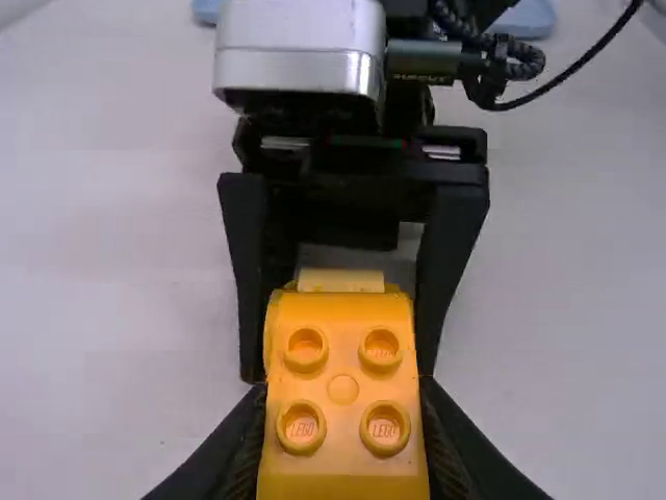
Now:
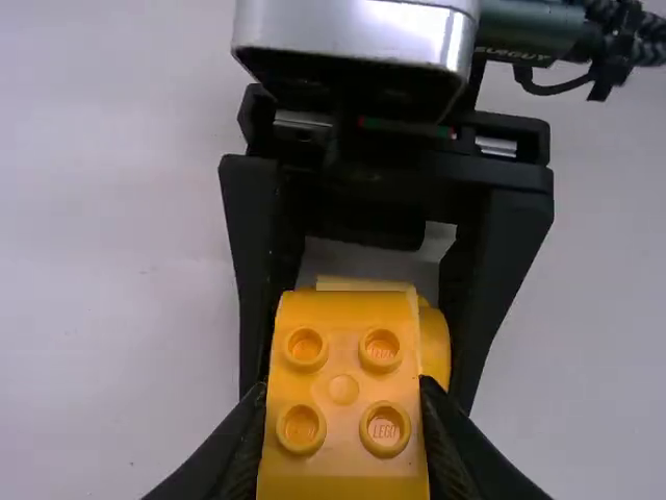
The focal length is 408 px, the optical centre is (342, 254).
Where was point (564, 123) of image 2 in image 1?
[533, 136]
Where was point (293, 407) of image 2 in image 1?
moved
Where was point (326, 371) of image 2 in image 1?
moved
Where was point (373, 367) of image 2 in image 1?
moved
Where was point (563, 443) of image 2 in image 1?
[536, 410]
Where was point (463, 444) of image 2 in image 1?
on the gripper
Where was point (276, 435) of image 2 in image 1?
moved
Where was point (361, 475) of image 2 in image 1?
moved
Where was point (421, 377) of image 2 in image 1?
on the gripper
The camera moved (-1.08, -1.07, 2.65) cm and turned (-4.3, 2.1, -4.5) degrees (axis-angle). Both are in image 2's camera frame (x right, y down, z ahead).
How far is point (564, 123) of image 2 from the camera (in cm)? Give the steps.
Match in image 1: (533, 136)
Lens distortion: small
With the camera's turn undone = (533, 136) rotated by (4.3, -2.1, 4.5) degrees = (529, 119)
Shift in x = 529 - 564 = -35 px
Pixels from centre = 529 - 342 = 187 px
Depth = (focal length · move right - pixels from centre · move ahead) / shift = (408 · (-1.08) - 187 · 2.65) / (-35) = (-440.64 - 495.55) / (-35) = -936.19 / (-35) = 26.7 cm
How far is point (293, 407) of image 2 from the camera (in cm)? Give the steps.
Match in image 1: it moved, so can't triangulate
Depth by eye ≈ 8.0 cm
